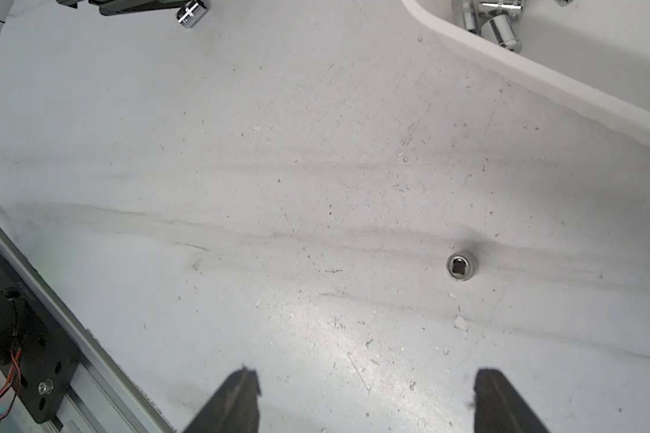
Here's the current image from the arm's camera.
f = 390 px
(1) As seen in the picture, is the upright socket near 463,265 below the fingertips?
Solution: No.
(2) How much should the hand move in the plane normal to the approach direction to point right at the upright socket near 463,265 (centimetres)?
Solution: It's 5.3 cm right and 5.7 cm down in the gripper's frame.
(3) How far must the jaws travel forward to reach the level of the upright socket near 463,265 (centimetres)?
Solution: 11.3 cm in the pointing direction.
